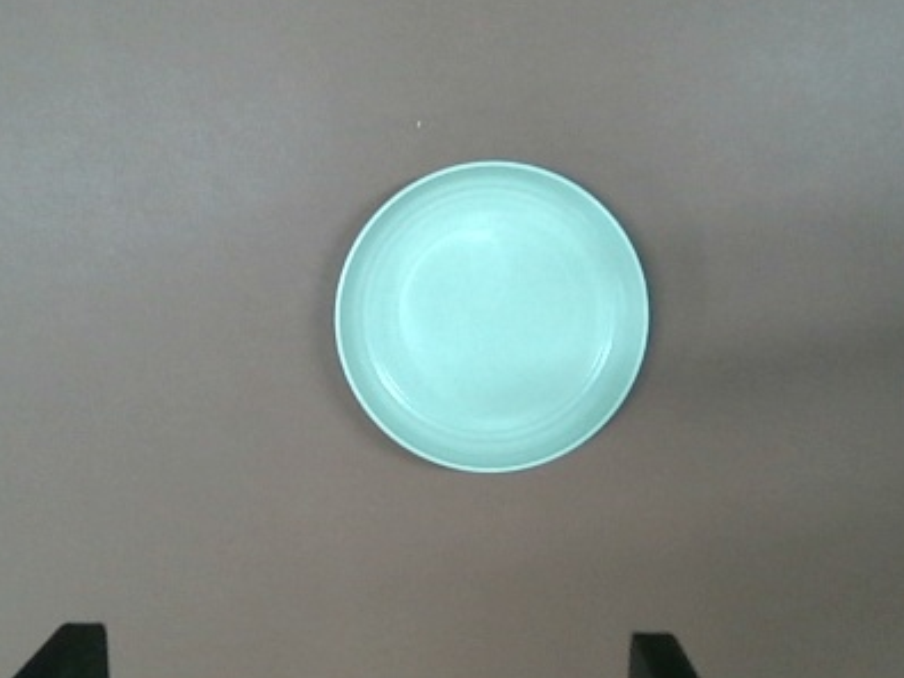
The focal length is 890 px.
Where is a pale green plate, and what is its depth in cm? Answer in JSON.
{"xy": [491, 293], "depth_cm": 53.8}
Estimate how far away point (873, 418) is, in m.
0.542
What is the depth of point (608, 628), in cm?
58.0
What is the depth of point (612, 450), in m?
0.551
